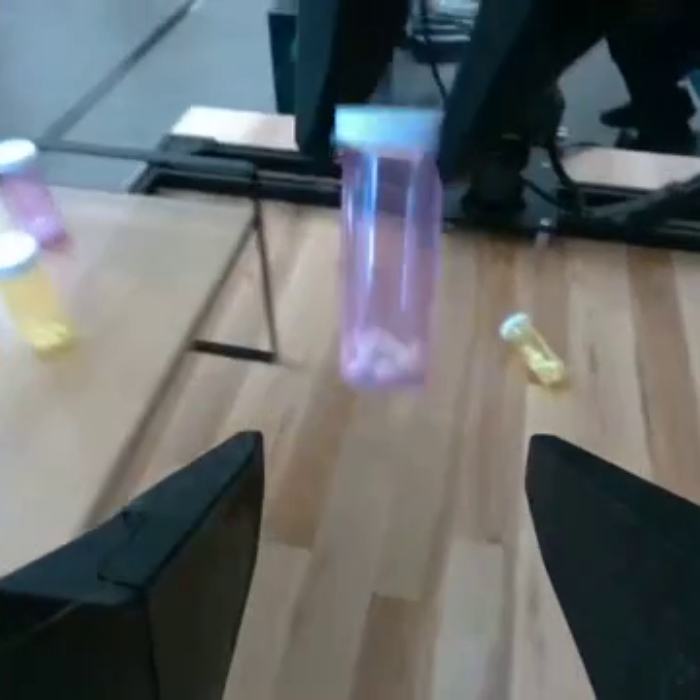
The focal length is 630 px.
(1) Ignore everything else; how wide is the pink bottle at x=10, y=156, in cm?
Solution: approx. 2.8 cm
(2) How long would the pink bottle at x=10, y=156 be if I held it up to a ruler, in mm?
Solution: approx. 66 mm
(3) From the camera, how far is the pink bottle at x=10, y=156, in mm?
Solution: approx. 356 mm
